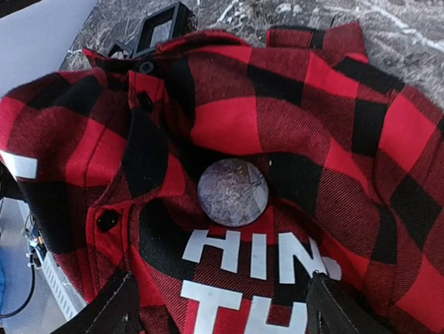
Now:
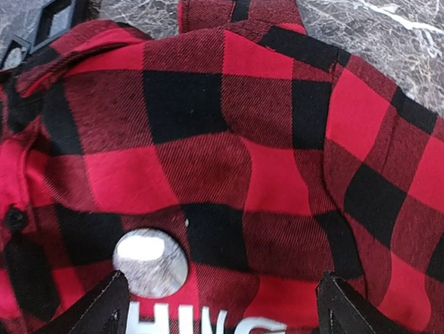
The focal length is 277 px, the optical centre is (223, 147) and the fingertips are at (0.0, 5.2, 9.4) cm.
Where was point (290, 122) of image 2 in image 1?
[351, 130]
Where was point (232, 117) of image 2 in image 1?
[308, 115]
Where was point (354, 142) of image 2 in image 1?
[402, 155]
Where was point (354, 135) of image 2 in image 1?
[402, 149]
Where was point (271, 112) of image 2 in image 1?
[337, 120]
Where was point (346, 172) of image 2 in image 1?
[393, 178]
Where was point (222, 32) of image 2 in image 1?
[308, 52]
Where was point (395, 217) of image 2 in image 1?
[430, 226]
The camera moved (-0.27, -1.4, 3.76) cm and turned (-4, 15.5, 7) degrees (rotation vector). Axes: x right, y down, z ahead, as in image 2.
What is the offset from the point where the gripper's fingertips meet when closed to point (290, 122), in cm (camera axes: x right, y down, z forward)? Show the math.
In image 1: (351, 130)
Lens distortion: too large to triangulate
Depth ≈ 14.4 cm
Right of the camera = (x - centre x) × depth / focal length = (290 - 223) × 14.4 / 277 = 3.5 cm
Down from the camera = (y - centre y) × depth / focal length = (122 - 147) × 14.4 / 277 = -1.3 cm
Offset = (right, down, depth) - fingertips = (3.5, -1.3, 14.4) - (0.0, 5.2, 9.4) = (3.5, -6.5, 5.0) cm
Between the fingers? no
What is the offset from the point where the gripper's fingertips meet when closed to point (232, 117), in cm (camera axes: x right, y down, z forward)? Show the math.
In image 1: (308, 115)
Lens distortion: too large to triangulate
Depth ≈ 13.8 cm
Right of the camera = (x - centre x) × depth / focal length = (232 - 223) × 13.8 / 277 = 0.4 cm
Down from the camera = (y - centre y) × depth / focal length = (117 - 147) × 13.8 / 277 = -1.5 cm
Offset = (right, down, depth) - fingertips = (0.4, -1.5, 13.8) - (0.0, 5.2, 9.4) = (0.4, -6.7, 4.4) cm
Between the fingers? no
